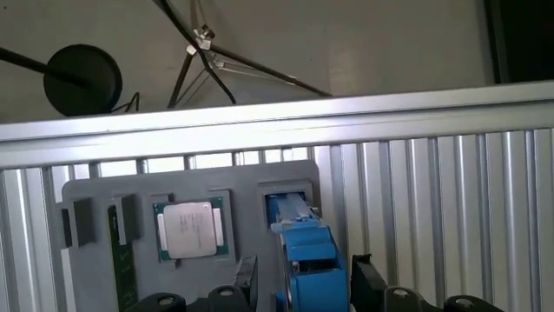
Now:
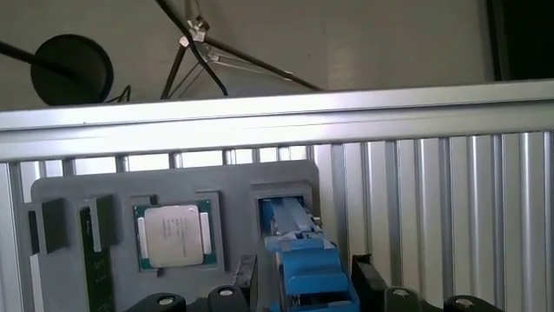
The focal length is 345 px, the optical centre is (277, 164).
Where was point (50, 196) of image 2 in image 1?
[80, 196]
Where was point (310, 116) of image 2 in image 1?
[310, 121]
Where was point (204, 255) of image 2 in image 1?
[217, 246]
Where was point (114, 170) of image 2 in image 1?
[135, 172]
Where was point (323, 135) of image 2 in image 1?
[323, 137]
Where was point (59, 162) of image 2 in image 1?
[86, 165]
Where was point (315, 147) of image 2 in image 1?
[315, 148]
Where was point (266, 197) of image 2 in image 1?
[271, 193]
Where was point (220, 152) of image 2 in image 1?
[229, 154]
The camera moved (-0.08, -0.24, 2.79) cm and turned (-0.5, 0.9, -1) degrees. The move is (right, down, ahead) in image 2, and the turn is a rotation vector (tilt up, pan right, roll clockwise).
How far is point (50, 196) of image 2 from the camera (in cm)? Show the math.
Match in image 1: (80, 196)
Lens distortion: small
Without the rotation = (80, 196) rotated by (0.5, -0.9, 1) degrees = (72, 190)
Shift in x = 72 - 50 = 22 px
Pixels from centre = 72 - 277 = -205 px
Depth = (focal length * move right - pixels from centre * move ahead) / shift = (345 * (-0.08) - (-205) * 2.79) / 22 = (-27.6 - (-571.95)) / 22 = 544.35 / 22 = 24.7 cm
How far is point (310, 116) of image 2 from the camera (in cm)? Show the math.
Match in image 1: (310, 121)
Lens distortion: small
Without the rotation = (310, 121) rotated by (0.5, -0.9, 1) degrees = (305, 119)
Shift in x = 305 - 310 = -5 px, too small to triangulate
Estimated depth: about 26.5 cm
